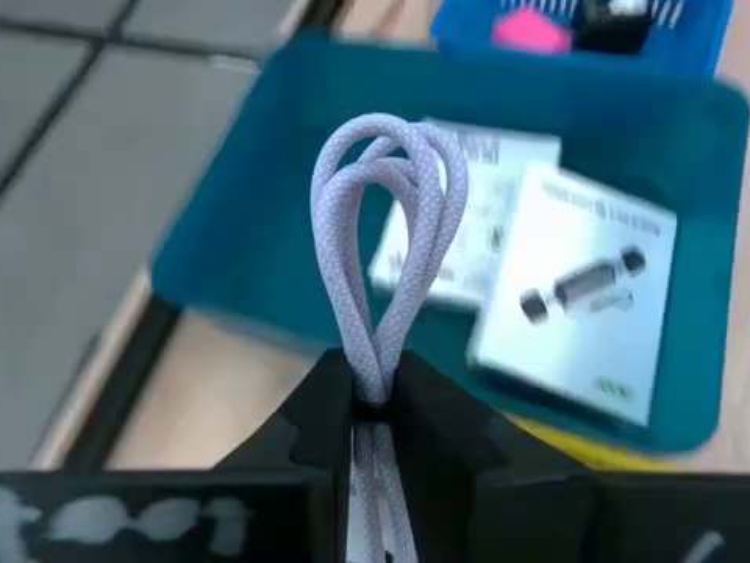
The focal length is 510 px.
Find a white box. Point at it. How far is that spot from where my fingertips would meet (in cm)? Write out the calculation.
Where the fingertips would meet: at (377, 375), depth ≈ 11.0 cm
White box: at (567, 330), depth ≈ 23.9 cm
Forward = object depth - fingertip depth = 23.9 - 11.0 = 12.9 cm
Right of the fingertips ≈ 10.3 cm
Down from the fingertips ≈ 0.2 cm
Straight-line distance = √(forward² + right² + down²) = √(12.9² + 10.3² + 0.2²) = 16.5 cm
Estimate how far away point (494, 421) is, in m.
0.072
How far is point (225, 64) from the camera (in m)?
1.664
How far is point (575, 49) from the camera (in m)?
0.331
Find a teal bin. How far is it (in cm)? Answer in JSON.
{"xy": [650, 127], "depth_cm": 27.5}
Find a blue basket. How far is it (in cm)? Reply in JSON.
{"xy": [682, 47], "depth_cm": 30.3}
